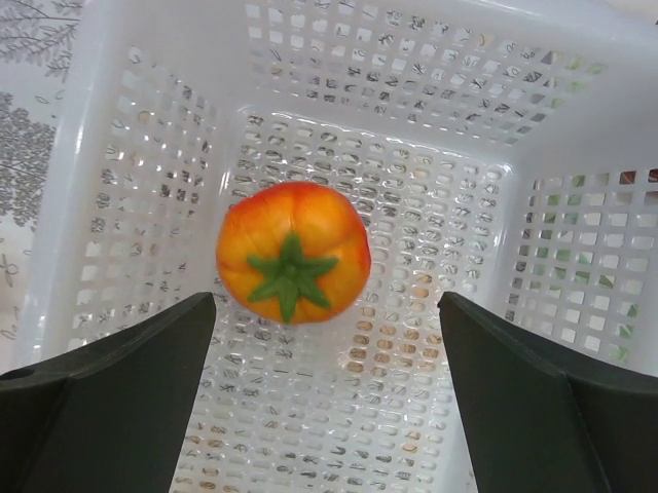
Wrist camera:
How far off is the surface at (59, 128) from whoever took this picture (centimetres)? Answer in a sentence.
It's 14.9 cm away.

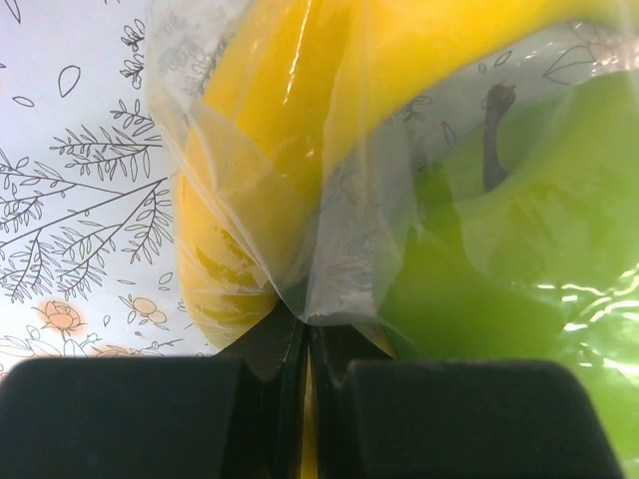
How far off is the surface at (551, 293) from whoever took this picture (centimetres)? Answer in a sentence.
It's 12.0 cm away.

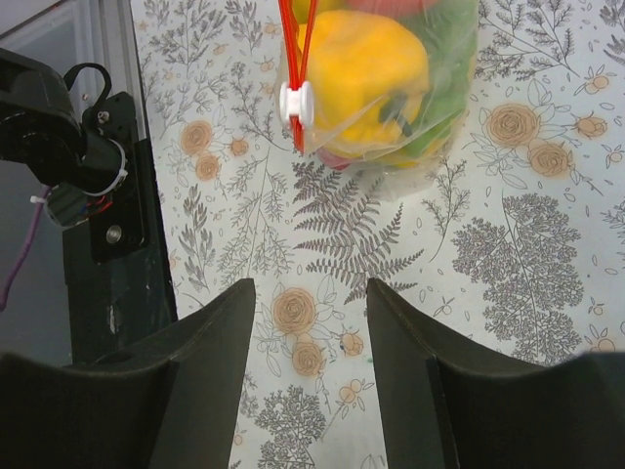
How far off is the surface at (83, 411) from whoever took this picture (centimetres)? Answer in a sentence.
It's 4.6 cm away.

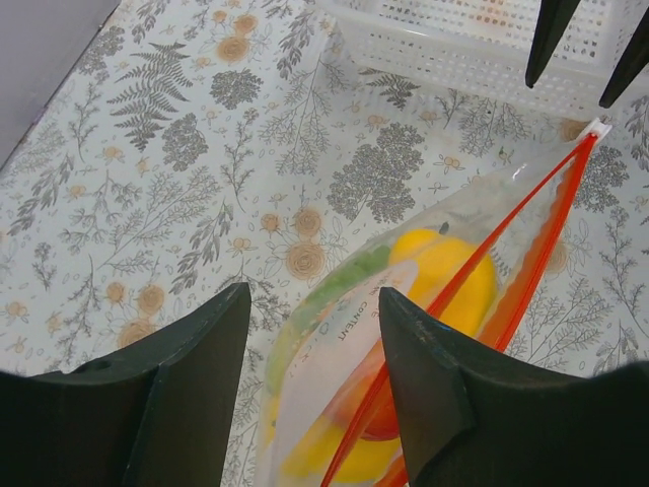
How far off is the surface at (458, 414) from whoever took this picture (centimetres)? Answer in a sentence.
It's 6.6 cm away.

